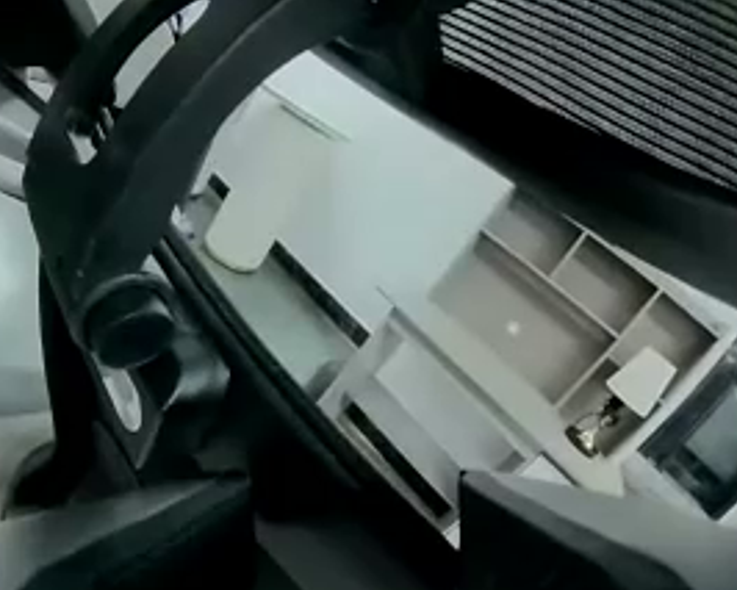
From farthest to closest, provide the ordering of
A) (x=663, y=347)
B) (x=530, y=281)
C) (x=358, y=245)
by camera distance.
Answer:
1. (x=358, y=245)
2. (x=530, y=281)
3. (x=663, y=347)

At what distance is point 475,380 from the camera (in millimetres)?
1194

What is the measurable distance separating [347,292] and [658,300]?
1197 mm

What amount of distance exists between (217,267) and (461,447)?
4.017ft

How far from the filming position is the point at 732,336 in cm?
114.8

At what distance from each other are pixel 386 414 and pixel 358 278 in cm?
57.8

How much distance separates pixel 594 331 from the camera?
137.6 centimetres

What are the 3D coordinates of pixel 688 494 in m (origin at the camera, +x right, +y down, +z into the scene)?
(3.160, 1.985, 3.408)

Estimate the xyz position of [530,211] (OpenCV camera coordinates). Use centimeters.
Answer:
(60.0, -30.2, 148.3)

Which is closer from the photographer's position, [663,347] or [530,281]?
[663,347]

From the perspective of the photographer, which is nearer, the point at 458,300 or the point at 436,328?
the point at 436,328

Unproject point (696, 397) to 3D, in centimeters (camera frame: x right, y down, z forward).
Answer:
(313.1, 100.1, 342.3)

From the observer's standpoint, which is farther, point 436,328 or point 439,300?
point 439,300

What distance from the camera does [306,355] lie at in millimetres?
1598

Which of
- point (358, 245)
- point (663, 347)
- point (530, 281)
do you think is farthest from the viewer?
point (358, 245)

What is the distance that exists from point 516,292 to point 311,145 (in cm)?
100.5

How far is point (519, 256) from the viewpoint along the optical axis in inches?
58.98

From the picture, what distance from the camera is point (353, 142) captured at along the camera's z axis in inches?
70.36

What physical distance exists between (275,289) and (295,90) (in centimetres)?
104.2

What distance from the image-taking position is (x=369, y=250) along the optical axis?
5.768 ft

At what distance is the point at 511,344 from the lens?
154.4 centimetres

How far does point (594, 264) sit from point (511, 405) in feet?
1.90

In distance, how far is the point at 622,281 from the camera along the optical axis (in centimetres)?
131.4
